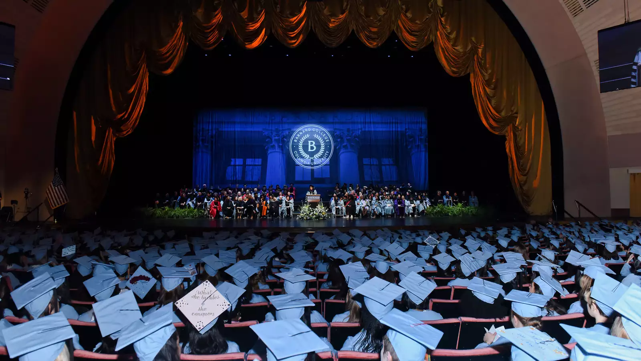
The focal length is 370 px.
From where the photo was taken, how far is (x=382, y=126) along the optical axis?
18.0 meters

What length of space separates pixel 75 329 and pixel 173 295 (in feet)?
2.40

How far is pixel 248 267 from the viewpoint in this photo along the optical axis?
3.61 metres

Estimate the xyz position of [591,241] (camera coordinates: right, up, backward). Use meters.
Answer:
(4.19, -0.94, -5.70)

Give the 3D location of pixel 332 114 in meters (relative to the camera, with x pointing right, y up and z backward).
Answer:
(0.57, 3.20, -17.83)

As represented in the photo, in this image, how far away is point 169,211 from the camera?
13.1 metres

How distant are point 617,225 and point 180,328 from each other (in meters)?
9.14

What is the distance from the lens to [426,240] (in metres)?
5.95

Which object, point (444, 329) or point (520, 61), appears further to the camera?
point (520, 61)

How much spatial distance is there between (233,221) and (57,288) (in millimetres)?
8641

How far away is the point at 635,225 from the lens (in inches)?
346

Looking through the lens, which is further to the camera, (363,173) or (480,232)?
(363,173)

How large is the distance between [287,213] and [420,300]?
11.8 m

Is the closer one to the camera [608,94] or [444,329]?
[444,329]

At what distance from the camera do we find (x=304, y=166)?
17516mm

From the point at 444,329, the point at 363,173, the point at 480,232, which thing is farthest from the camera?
the point at 363,173

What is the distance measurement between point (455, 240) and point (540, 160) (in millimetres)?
8320

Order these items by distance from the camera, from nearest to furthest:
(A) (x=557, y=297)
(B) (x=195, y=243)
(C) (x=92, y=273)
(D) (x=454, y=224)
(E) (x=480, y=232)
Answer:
(A) (x=557, y=297)
(C) (x=92, y=273)
(B) (x=195, y=243)
(E) (x=480, y=232)
(D) (x=454, y=224)

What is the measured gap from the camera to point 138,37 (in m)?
11.3

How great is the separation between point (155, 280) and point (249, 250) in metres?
1.82

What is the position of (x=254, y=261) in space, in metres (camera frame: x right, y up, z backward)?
(-0.72, -0.89, -4.08)

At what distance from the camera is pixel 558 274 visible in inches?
164

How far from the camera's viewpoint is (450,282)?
139 inches
